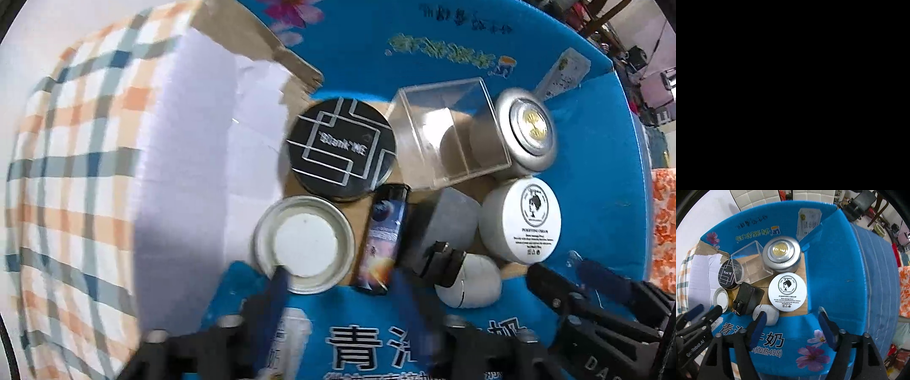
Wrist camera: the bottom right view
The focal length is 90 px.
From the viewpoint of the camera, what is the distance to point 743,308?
0.143 meters

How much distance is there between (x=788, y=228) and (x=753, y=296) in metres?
0.143

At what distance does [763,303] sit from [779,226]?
165 millimetres

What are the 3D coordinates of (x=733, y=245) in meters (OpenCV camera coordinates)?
(-0.146, -0.109, 0.169)

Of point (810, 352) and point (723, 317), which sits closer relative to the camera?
point (810, 352)

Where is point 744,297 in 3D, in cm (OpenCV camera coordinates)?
(-8.4, 1.4, 14.4)

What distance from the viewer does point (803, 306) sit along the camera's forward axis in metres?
0.182

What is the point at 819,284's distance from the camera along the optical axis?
159 millimetres

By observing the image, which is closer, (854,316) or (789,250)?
(854,316)

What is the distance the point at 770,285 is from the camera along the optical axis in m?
0.153

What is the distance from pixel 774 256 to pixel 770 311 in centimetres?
9.9

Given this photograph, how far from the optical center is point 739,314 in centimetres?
14.3

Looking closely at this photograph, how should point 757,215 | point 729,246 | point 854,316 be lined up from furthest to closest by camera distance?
point 729,246, point 757,215, point 854,316

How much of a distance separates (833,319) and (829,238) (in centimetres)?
13.1

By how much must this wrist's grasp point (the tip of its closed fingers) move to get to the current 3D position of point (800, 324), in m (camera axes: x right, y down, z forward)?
(0.015, 0.029, 0.032)

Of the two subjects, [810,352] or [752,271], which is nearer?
[810,352]

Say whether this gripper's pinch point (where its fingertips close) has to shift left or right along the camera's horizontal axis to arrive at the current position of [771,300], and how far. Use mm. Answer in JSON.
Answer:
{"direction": "left", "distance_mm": 36}

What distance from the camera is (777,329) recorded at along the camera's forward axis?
157mm

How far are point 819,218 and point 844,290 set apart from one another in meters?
0.128

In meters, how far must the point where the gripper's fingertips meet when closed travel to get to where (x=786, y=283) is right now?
0.051

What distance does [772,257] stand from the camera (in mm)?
138

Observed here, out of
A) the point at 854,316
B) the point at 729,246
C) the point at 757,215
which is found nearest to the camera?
the point at 854,316

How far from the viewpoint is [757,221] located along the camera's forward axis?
125 millimetres

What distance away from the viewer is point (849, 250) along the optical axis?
0.308 ft

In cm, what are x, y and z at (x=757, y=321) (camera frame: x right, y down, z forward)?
(-3.7, 3.4, 8.8)

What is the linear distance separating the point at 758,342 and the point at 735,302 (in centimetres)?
8.4

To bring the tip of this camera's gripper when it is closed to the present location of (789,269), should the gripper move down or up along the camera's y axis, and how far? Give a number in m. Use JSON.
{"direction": "up", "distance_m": 0.070}
